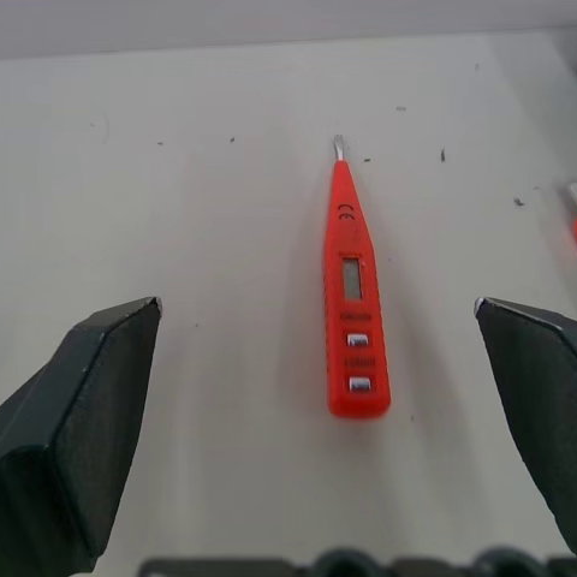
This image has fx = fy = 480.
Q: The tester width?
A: 1.7 centimetres
